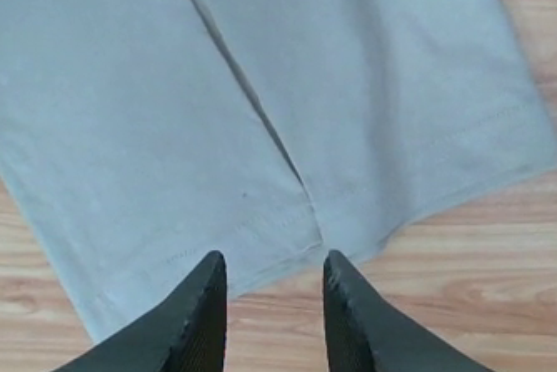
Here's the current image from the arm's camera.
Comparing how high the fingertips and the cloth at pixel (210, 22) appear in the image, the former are lower.
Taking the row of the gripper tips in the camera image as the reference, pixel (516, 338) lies below it.
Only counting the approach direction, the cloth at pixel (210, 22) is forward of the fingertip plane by 14 centimetres.
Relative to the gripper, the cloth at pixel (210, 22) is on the left.
